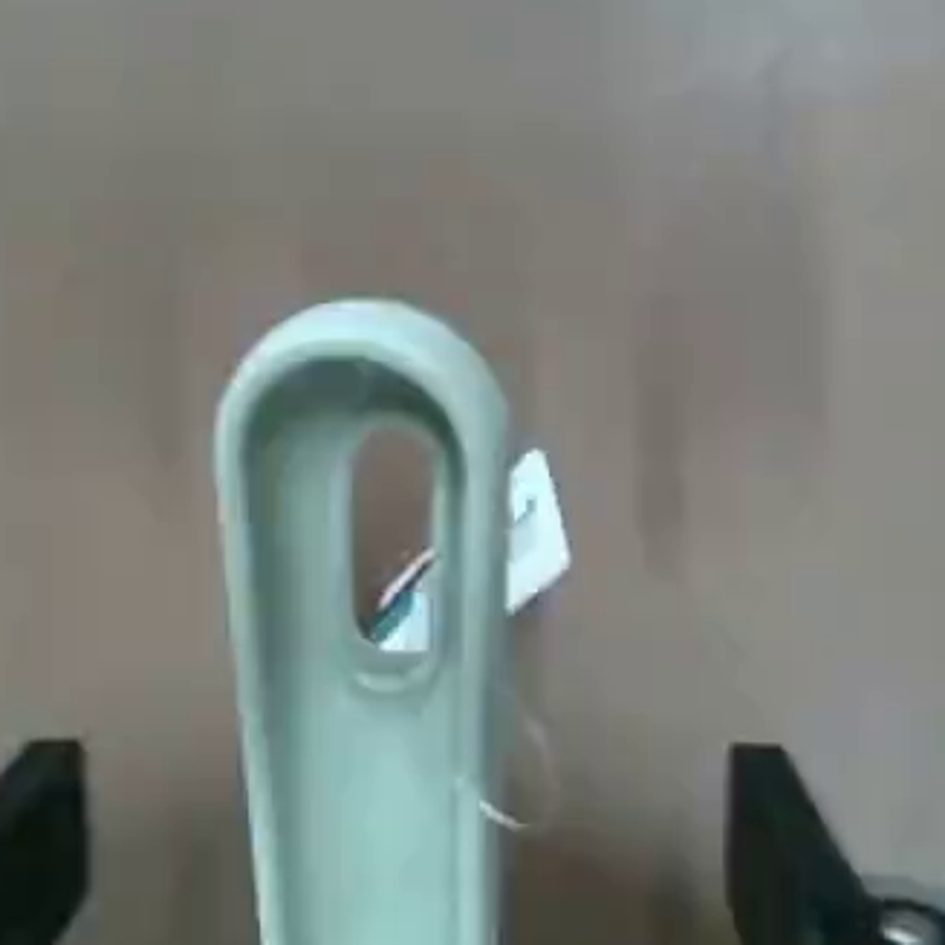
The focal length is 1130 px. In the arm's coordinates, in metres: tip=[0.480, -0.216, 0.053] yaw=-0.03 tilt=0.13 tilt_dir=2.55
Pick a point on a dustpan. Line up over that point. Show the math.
Dustpan: at (368, 744)
Where the gripper would land: (414, 763)
Gap right in the picture ≈ -0.007 m
Gap up in the picture ≈ 0.002 m
Picture right, in the arm's axes = (cos(yaw), sin(yaw)) = (cos(-0.03), sin(-0.03)) = (1.000, -0.030)
Picture up, in the arm's axes = (-sin(yaw), cos(yaw)) = (0.030, 1.000)
Move = gap right × picture right + gap up × picture up = -0.007 × (1.000, -0.030) + 0.002 × (0.030, 1.000) = (-0.007, 0.002) m
Target = tip + move = (0.480, -0.216) + (-0.007, 0.002) = (0.473, -0.214) m
Distance to move = √((-0.007)² + 0.002²) = 0.007 m
Lined up before the move (within 0.02 m)? 0.007 < 0.02, so yes
